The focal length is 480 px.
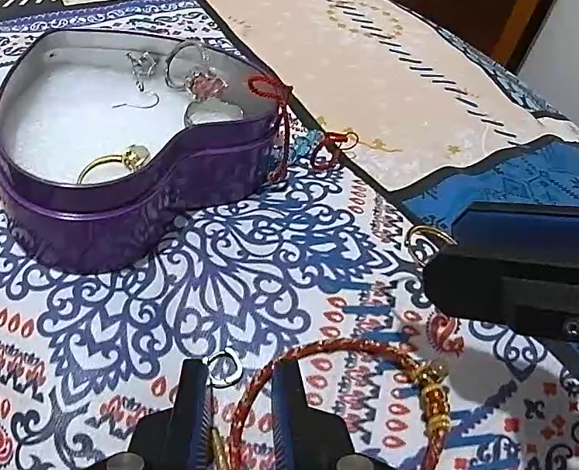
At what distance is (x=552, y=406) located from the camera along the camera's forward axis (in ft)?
0.384

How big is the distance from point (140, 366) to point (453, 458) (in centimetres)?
8.8

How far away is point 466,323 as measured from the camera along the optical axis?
14.2cm

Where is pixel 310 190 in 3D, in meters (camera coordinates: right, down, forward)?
(0.008, -0.016, 0.176)

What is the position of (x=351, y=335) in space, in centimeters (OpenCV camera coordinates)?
(1.8, 2.9, 13.5)

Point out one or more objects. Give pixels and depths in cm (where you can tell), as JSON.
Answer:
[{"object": "gold ring", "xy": [108, 165]}, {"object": "small silver ring", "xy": [224, 367]}, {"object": "purple heart-shaped tin", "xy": [119, 214], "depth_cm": 12.2}, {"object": "red-and-gold braided bracelet", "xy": [344, 354]}, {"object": "red cord", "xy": [282, 105]}]

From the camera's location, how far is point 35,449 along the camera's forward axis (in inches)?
3.94

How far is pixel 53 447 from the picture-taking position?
0.331ft

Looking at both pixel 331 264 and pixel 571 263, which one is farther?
pixel 331 264

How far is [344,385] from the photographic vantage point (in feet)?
0.411

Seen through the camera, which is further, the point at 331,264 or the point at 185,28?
the point at 185,28

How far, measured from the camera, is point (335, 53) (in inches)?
10.38

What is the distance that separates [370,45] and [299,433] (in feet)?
0.841

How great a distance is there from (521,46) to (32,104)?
125.3 cm

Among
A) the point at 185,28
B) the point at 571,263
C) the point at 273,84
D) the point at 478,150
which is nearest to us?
the point at 571,263

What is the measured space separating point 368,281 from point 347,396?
0.131 feet

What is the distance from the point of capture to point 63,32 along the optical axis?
0.165 metres

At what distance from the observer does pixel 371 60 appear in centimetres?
26.8
